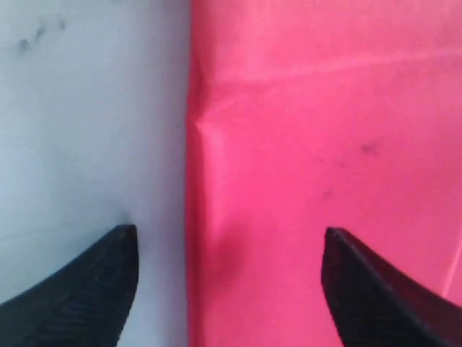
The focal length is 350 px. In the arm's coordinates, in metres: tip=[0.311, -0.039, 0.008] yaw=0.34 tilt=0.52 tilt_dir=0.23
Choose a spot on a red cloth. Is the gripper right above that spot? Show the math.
Red cloth: at (325, 115)
Spot straight below the gripper: (203, 217)
Gap right in the picture ≈ 0.060 m
Gap up in the picture ≈ 0.032 m
Picture right, in the arm's axes = (cos(yaw), sin(yaw)) = (cos(0.34), sin(0.34)) = (0.943, 0.333)
Picture up, in the arm's axes = (-sin(yaw), cos(yaw)) = (-0.333, 0.943)
Move = gap right · picture right + gap up · picture up = 0.060 · (0.943, 0.333) + 0.032 · (-0.333, 0.943) = (0.046, 0.050) m
Target = tip + move = (0.311, -0.039) + (0.046, 0.050) = (0.357, 0.011) m
Length of the move = √(0.046² + 0.050²) = 0.068 m
Lined up (within 0.02 m)? 0.068 ≥ 0.02, so no
